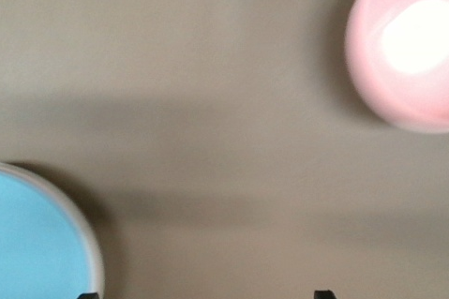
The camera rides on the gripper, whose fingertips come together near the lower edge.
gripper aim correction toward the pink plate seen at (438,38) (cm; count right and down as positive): (17.4, -14.4)
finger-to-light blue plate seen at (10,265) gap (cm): 25.3
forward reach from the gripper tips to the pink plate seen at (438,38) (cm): 13.6
